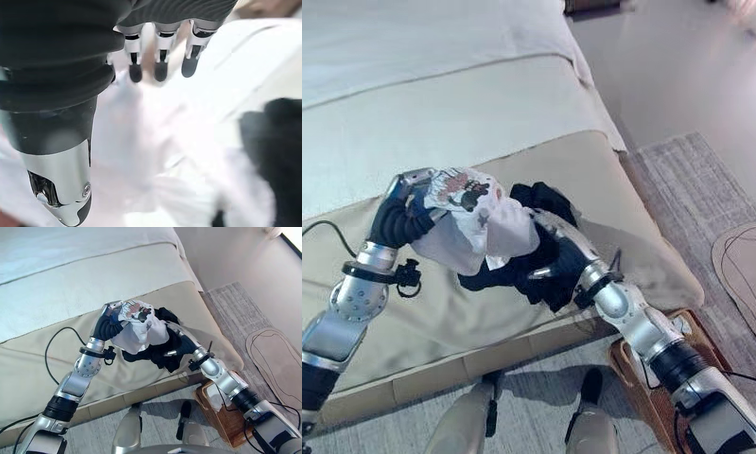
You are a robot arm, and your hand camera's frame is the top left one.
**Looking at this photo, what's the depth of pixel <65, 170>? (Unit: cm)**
7.6 centimeters.

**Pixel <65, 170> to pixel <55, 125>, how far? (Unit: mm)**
Estimated: 27 millimeters.

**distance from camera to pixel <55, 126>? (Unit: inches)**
Close to 2.4 inches.

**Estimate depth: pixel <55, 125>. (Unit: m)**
The camera is 0.062 meters from pixel <55, 125>.

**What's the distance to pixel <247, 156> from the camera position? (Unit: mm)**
Maybe 297 millimeters.

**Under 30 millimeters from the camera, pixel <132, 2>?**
nope

